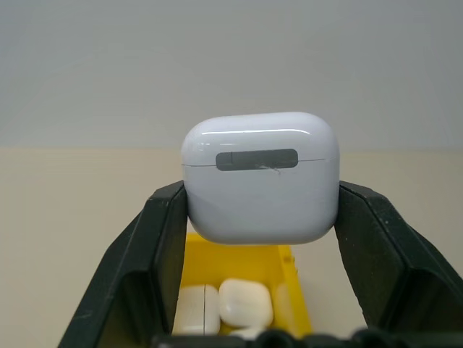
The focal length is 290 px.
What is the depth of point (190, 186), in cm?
8.9
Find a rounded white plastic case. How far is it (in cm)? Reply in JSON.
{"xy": [261, 173], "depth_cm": 8.5}
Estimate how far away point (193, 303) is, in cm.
27.7
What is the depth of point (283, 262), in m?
0.245
